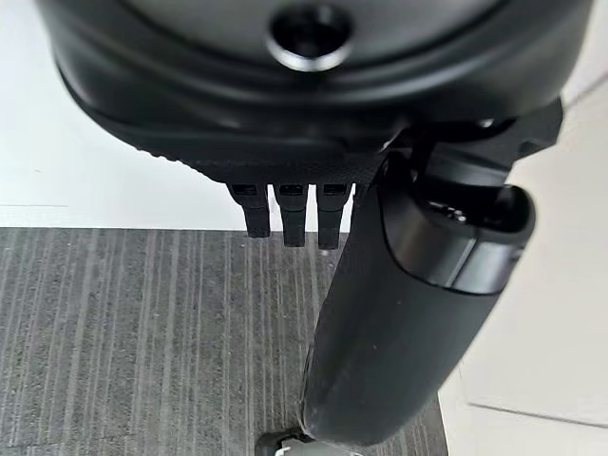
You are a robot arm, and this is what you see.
<question>Give me the depth of the spot at (43, 260). Tell me briefly.</question>
<answer>In this image, the depth of the spot at (43, 260) is roughly 51.4 cm.</answer>
<question>Does the spot at (21, 346) appear deeper in the image than the spot at (342, 181)? Answer yes or no.</question>
<answer>yes</answer>
<question>How far apart, point to point, are the spot at (11, 338) and the spot at (524, 337)? Tell me briefly.</question>
<answer>The spot at (11, 338) and the spot at (524, 337) are 83.2 cm apart.</answer>
<question>What's the z-distance of the spot at (292, 302) from the camera? Tell me briefly.</question>
<answer>From the viewpoint of this photo, the spot at (292, 302) is 60.7 cm away.</answer>
<question>please estimate depth for the spot at (524, 337)
Tell me briefly.</question>
<answer>The depth of the spot at (524, 337) is 44.5 cm.</answer>
<question>Tell me if the spot at (11, 338) is beyond 73 cm from the camera. Answer yes or no.</question>
<answer>no</answer>
